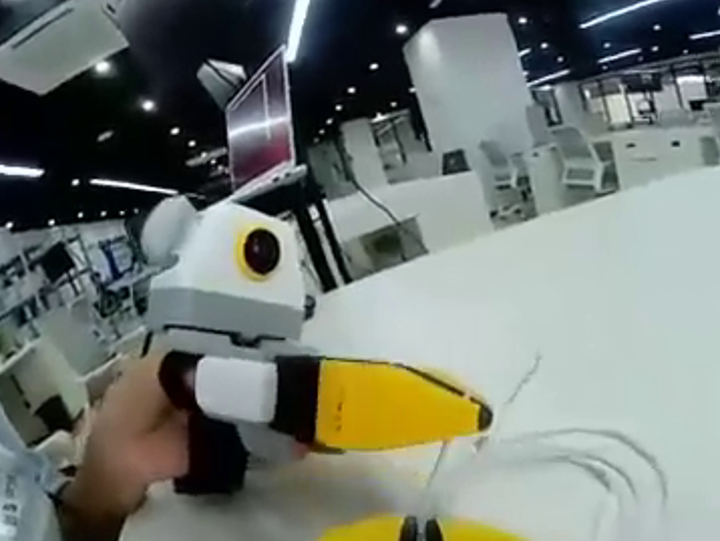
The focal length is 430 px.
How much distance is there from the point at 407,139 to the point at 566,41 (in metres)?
2.624

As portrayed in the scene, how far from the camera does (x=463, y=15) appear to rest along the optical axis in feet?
14.509

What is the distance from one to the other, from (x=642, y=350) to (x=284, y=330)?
8.00 inches

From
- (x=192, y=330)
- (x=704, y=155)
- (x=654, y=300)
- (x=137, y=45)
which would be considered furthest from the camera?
(x=704, y=155)

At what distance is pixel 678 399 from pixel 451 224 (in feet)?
6.490

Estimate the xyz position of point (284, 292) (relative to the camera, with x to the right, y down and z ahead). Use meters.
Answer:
(-0.039, 0.011, 0.217)

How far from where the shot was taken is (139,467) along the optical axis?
0.197m

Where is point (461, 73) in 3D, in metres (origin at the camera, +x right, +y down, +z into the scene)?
(1.058, -2.272, 4.365)

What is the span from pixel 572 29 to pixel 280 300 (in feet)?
20.408

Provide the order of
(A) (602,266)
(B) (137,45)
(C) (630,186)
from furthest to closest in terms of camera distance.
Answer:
(C) (630,186) → (B) (137,45) → (A) (602,266)

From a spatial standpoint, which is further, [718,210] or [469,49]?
[469,49]

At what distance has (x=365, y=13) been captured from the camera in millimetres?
4045

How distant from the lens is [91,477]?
20.3cm

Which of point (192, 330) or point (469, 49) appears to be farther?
point (469, 49)

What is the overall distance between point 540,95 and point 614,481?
5.817 m

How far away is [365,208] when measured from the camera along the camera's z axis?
6.934ft

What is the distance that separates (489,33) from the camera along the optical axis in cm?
436.5

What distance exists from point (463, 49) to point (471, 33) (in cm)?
27.2

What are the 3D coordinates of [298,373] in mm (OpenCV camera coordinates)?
(-20, 33, 134)

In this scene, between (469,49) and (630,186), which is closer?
(630,186)

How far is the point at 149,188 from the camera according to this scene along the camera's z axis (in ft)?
18.290

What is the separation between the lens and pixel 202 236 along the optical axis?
193 millimetres

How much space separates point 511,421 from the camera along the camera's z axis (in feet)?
0.631
